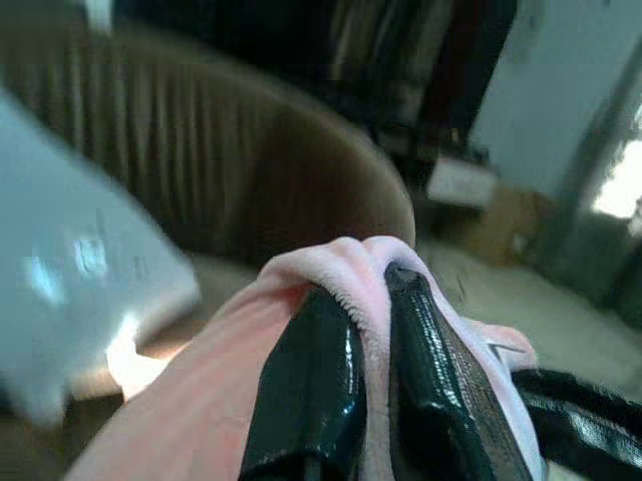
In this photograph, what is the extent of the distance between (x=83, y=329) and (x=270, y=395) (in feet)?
0.946

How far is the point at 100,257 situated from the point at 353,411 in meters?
0.322

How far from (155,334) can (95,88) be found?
1.394 ft

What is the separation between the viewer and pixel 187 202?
0.705 meters

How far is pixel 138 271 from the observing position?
14.30 inches

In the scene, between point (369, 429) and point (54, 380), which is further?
point (54, 380)

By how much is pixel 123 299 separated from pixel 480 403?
1.118 ft

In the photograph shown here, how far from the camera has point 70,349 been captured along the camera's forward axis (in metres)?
0.286

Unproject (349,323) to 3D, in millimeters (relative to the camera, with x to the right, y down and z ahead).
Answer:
(4, 14, 72)

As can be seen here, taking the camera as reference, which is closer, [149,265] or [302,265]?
[302,265]

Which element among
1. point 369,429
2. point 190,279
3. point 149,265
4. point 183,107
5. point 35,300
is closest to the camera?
point 369,429

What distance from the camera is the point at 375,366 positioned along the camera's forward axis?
0.069 m

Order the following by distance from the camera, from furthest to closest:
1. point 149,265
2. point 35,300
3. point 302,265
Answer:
1. point 149,265
2. point 35,300
3. point 302,265

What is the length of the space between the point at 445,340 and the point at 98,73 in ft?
2.382

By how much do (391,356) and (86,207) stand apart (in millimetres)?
347

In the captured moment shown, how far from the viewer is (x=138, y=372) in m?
0.347

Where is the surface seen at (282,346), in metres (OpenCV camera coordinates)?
(-0.007, 0.018, 0.069)

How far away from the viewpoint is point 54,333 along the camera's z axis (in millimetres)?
278

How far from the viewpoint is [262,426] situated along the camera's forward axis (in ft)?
0.197

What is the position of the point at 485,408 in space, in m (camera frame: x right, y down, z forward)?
(0.024, 0.025, 0.061)

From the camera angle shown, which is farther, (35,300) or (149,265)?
(149,265)

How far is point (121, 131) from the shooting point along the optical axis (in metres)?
0.642

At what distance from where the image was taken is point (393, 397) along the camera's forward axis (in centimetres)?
6.5
